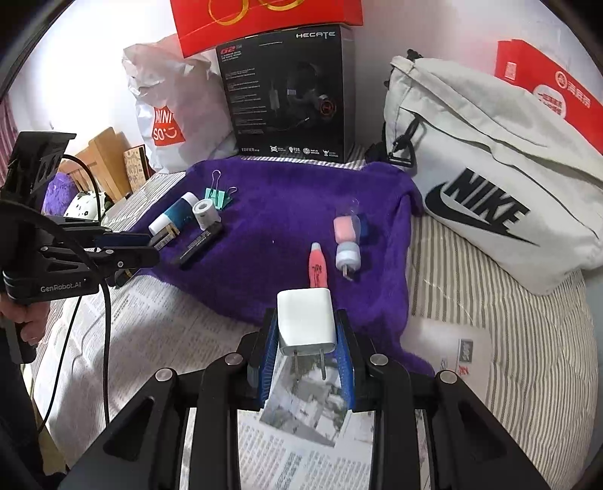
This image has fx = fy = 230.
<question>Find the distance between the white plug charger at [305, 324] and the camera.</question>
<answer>10.4cm.</answer>
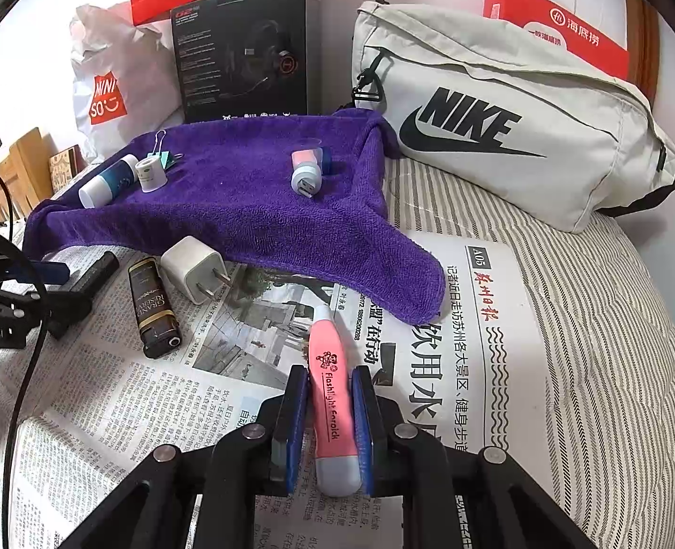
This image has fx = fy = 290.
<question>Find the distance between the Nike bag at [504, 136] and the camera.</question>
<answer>20.8cm.</answer>
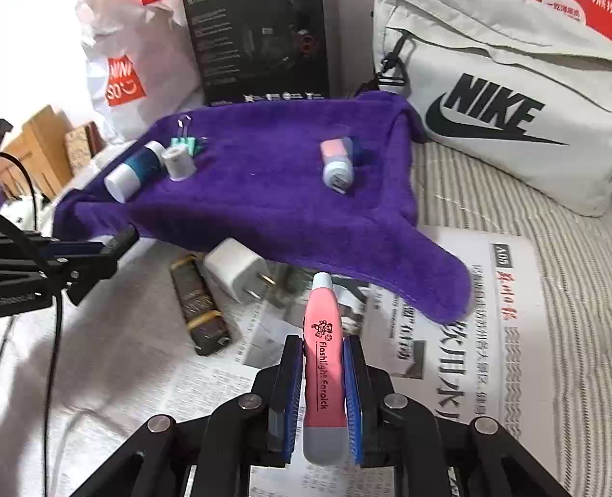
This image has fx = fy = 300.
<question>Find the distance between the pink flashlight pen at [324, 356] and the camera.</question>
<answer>10.5cm.</answer>
